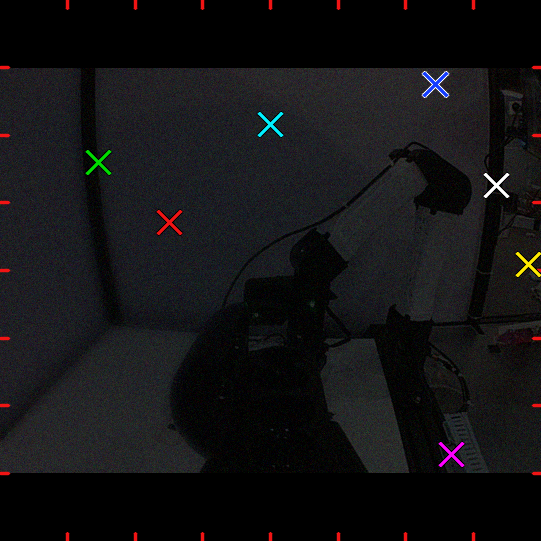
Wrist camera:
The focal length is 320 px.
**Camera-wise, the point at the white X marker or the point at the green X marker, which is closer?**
the point at the white X marker

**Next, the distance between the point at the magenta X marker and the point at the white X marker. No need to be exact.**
roughly 59 cm

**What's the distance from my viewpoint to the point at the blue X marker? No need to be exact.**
roughly 58 cm

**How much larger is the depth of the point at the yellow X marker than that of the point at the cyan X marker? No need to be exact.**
roughly 222 cm

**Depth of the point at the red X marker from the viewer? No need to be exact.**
roughly 77 cm

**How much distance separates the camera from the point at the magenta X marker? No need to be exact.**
roughly 38 cm

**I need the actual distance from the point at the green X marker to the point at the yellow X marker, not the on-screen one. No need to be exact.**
roughly 403 cm

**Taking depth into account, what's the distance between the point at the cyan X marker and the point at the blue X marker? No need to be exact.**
roughly 40 cm

